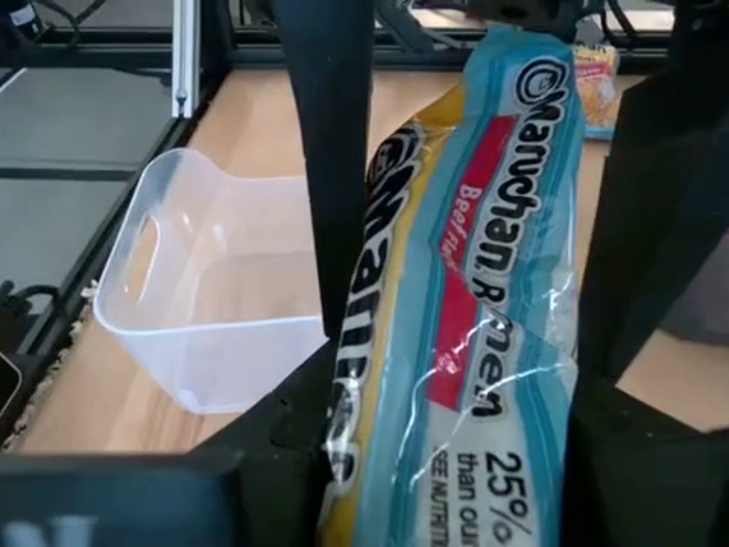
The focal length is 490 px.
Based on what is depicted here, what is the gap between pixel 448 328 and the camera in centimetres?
6.6

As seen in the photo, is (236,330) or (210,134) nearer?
(236,330)

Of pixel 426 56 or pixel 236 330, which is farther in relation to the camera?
pixel 426 56

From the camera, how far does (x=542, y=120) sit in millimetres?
89

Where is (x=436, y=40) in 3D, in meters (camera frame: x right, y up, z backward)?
(0.076, 0.245, -0.516)

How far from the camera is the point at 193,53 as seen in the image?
0.48 meters

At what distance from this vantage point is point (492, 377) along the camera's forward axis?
0.206 ft

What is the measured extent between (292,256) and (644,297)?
271 millimetres

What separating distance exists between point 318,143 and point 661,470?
2.73 inches

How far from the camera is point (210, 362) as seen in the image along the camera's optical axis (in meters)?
0.21

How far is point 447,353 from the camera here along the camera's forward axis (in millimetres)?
64

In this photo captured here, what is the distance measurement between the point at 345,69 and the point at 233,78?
509mm

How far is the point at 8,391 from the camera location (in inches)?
9.87

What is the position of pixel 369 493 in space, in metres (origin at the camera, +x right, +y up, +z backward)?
(0.001, -0.026, -0.058)

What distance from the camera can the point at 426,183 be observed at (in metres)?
0.08

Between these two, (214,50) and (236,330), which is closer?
(236,330)

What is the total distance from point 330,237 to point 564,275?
0.04 meters
